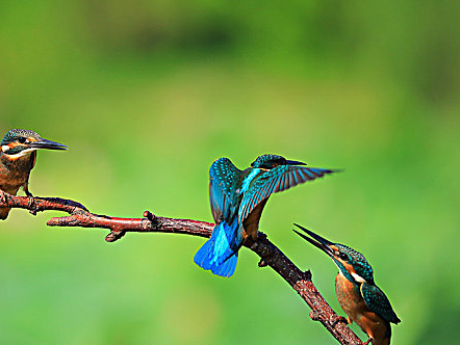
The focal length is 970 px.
Q1. Using depth, how far is pixel (357, 269) from the kingfisher near (245, 204)? Reply in plain English.
A1. Straight line: 11.6 centimeters.

Q2. Can you estimate how far pixel (227, 187) is from pixel (238, 234)? Reply in plain English.
A2. 4.5 centimeters

Q3. Say the depth of pixel (238, 234). Reply in plain English.
A3. Somewhere near 76.3 centimeters.

Q4. How far back from the lens is the kingfisher near (245, 204)? Reply in plain English.
A4. 77.1 centimeters from the camera.

Q5. the depth at pixel (357, 269)? Reply in plain English.
A5. Roughly 80.8 centimeters.

